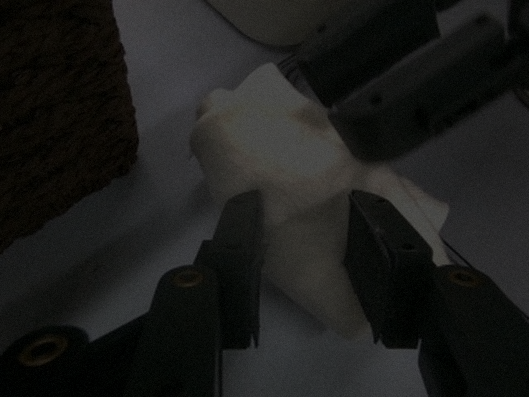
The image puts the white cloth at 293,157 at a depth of 88 millimetres.
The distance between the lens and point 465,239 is 150 millimetres.
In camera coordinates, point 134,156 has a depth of 126 millimetres.
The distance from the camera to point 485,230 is 155 millimetres.
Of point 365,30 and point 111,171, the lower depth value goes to point 365,30.
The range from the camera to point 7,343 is 101 millimetres.
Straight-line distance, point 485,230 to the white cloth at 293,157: 114 millimetres.
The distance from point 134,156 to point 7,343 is 66 millimetres.
